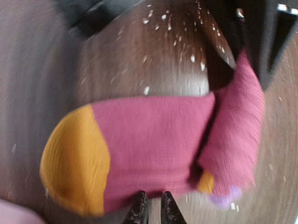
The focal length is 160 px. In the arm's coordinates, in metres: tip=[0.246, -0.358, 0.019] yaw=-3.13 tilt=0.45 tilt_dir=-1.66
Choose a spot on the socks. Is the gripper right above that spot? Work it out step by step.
Socks: at (153, 140)
Where the gripper would land: (154, 196)
Error right in the image ≈ -0.001 m
Error up in the image ≈ 0.039 m
Image right, in the arm's axes = (cos(yaw), sin(yaw)) = (cos(-3.13), sin(-3.13)) = (-1.000, -0.012)
Image up, in the arm's axes = (-sin(yaw), cos(yaw)) = (0.012, -1.000)
Move = error right × image right + error up × image up = -0.001 × (-1.000, -0.012) + 0.039 × (0.012, -1.000) = (0.001, -0.039) m
Goal = tip + move = (0.246, -0.358) + (0.001, -0.039) = (0.247, -0.397) m
Length of the move = √(0.001² + (-0.039)²) = 0.039 m
Lined up (within 0.02 m)? 0.039 ≥ 0.02, so no
